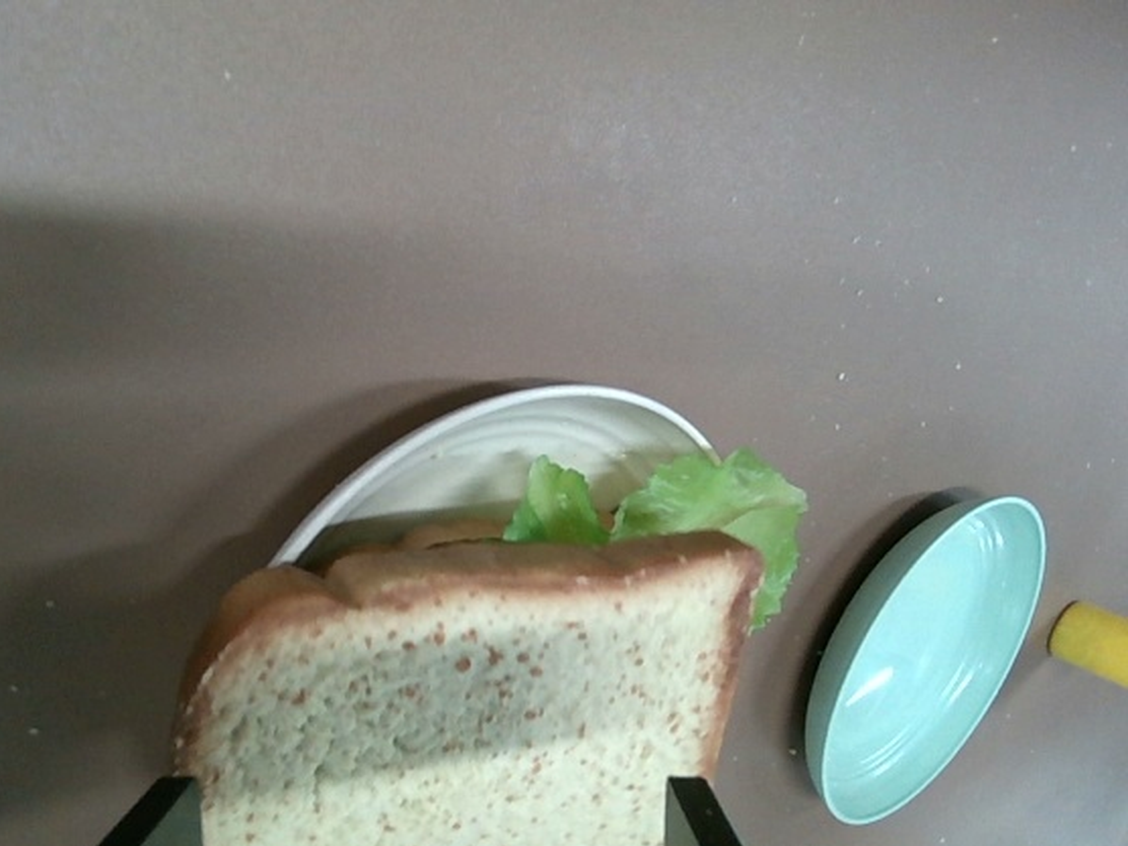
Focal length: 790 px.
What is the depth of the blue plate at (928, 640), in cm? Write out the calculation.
Real size ≈ 19.7 cm
Edge pixels: (833, 813), (1005, 498)
Size in the image = √((1005 - 833)² + (813 - 498)²) = 359 px
Depth = focal length · real size / size in the image = 790 · 19.7 / 359 = 43.4 cm
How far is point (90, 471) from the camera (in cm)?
18.1
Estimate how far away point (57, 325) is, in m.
0.167
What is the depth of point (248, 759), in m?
0.167
